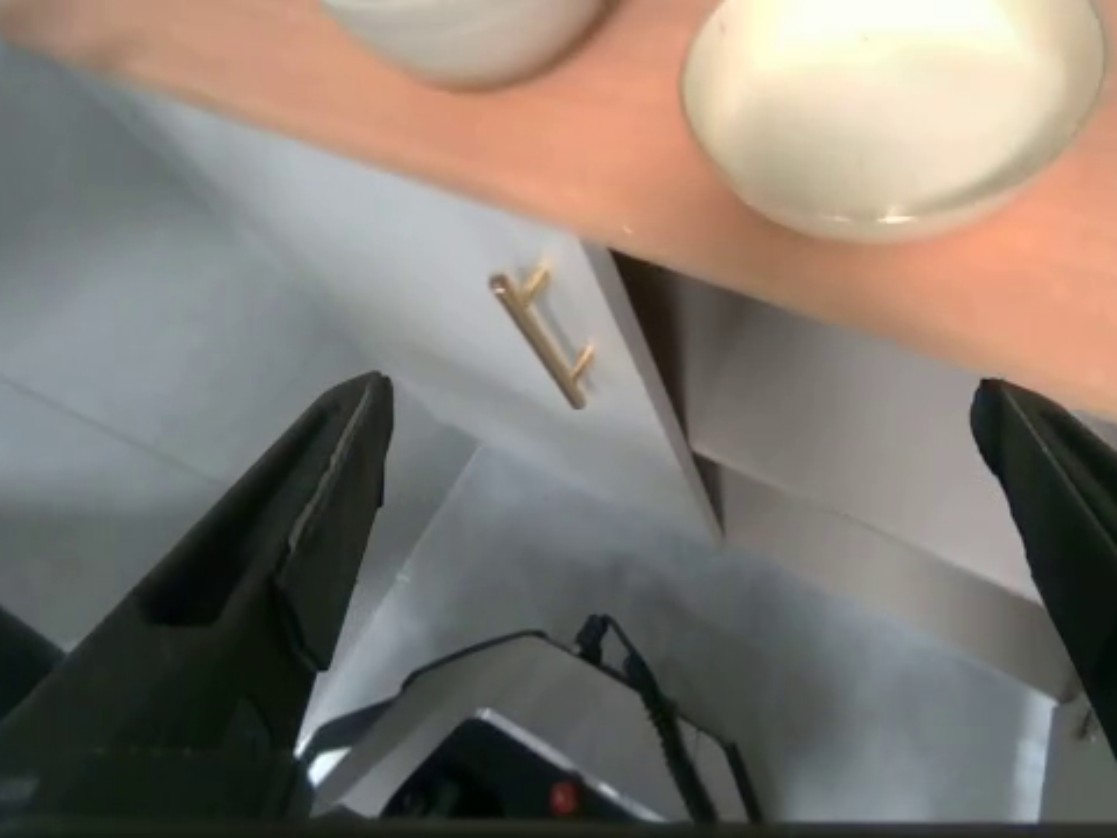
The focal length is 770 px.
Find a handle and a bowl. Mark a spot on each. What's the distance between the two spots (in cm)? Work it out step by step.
Handle: at (513, 294), depth ≈ 41.6 cm
Bowl: at (880, 108), depth ≈ 30.2 cm
Difference across the image ≈ 17.2 cm
Depth difference = 41.6 − 30.2 = 11.4 cm
Distance = √(difference across the image² + depth difference²) = √(17.2² + 11.4²) = 20.6 cm
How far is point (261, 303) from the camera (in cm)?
72.3
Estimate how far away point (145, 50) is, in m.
0.41
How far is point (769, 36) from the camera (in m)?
0.32
